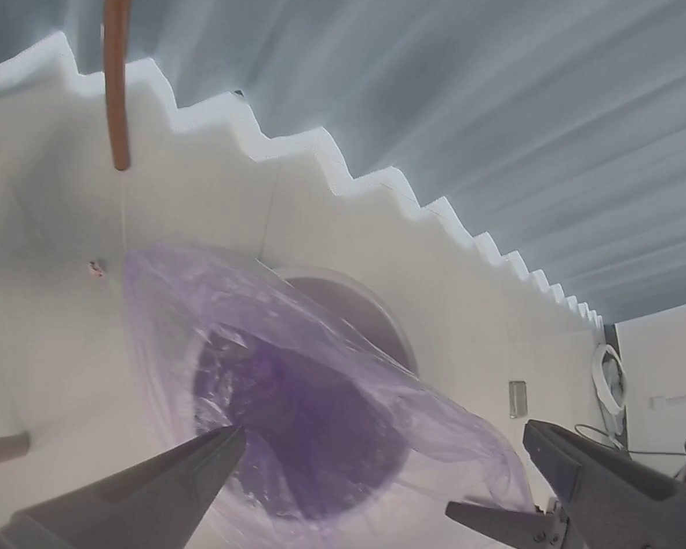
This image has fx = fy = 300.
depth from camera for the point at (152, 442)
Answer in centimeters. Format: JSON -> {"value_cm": 34.9}
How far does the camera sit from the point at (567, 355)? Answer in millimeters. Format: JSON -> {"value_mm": 1060}
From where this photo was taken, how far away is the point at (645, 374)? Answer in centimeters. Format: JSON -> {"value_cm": 124.0}
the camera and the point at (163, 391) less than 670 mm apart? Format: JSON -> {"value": true}
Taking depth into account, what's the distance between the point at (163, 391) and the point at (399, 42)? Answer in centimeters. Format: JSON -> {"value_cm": 63.6}
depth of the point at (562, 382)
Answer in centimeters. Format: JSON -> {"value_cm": 97.8}
